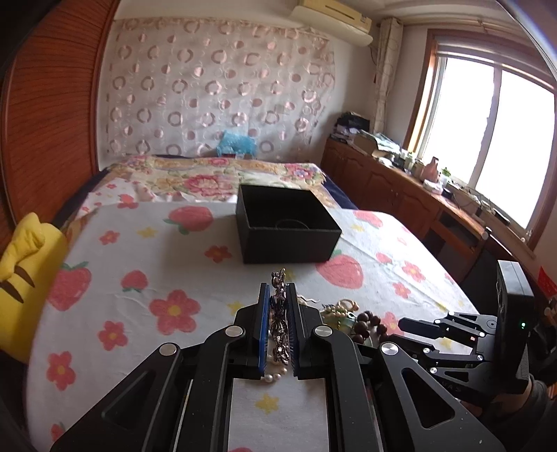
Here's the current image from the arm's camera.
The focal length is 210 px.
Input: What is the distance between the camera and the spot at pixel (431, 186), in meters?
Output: 1.155 m.
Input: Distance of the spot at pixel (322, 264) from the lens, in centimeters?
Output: 30.6 cm.
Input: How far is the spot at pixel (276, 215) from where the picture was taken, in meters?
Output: 0.371 m.
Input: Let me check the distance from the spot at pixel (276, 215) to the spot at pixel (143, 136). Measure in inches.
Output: 78.7 in.
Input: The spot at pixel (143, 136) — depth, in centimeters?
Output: 159.1 cm.
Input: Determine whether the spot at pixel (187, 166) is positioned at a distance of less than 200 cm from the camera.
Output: Yes.
